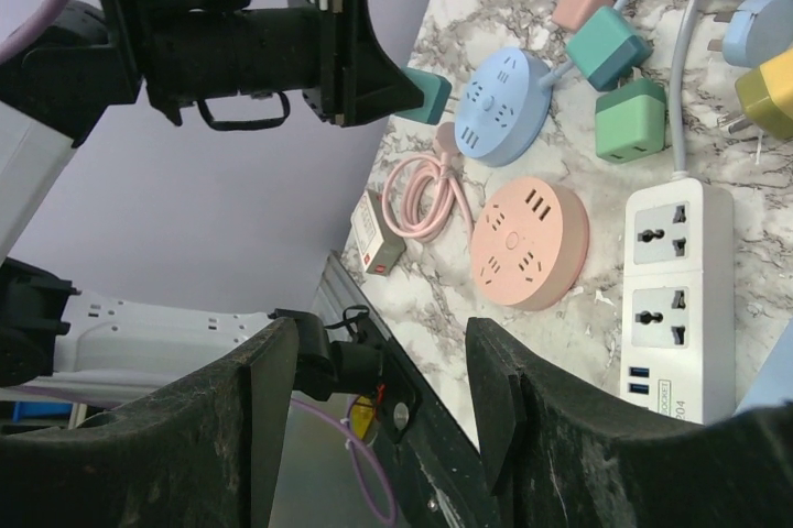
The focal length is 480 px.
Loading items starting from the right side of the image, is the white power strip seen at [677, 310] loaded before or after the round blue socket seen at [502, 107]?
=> Before
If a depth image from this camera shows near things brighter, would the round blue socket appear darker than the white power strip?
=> Yes
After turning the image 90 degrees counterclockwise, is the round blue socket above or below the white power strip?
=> Below
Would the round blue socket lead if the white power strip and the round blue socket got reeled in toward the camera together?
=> No
